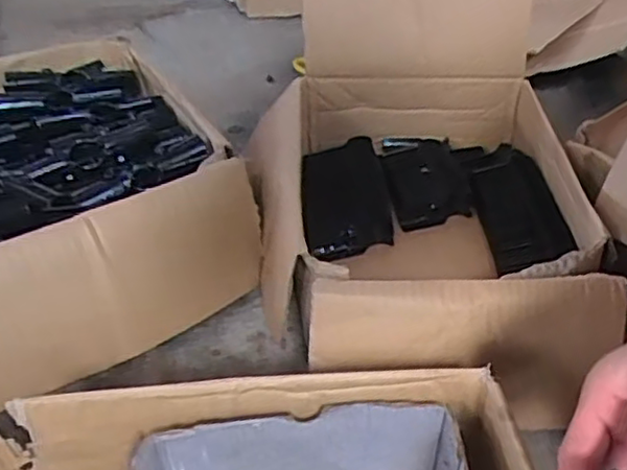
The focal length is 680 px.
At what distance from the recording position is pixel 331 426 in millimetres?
470

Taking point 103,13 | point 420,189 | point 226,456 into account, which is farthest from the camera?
point 103,13

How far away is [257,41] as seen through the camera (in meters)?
1.27

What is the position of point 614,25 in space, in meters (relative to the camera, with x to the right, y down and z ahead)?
(0.471, -0.330, 1.010)

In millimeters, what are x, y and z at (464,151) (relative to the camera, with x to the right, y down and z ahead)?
(187, -103, 825)

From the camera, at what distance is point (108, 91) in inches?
33.63

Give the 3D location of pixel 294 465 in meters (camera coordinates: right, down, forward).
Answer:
(-0.012, 0.166, 0.496)

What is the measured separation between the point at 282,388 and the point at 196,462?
83 millimetres

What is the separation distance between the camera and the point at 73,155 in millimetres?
739

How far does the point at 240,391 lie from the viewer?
18.36 inches

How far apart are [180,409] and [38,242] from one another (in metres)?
0.22

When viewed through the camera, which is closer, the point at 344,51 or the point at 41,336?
the point at 41,336

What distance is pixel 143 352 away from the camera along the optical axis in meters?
0.66

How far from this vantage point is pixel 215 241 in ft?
2.27

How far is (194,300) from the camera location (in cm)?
69.1

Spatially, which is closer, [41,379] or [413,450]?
[413,450]

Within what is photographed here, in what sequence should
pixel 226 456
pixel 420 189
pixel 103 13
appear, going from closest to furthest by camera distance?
1. pixel 226 456
2. pixel 420 189
3. pixel 103 13

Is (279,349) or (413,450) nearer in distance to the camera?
(413,450)

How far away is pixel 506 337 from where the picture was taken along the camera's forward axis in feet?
1.74

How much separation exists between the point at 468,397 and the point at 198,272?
12.67 inches

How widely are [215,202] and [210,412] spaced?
0.833 feet

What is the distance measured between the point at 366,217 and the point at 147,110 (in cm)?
29.4

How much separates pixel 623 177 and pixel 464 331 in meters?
0.23
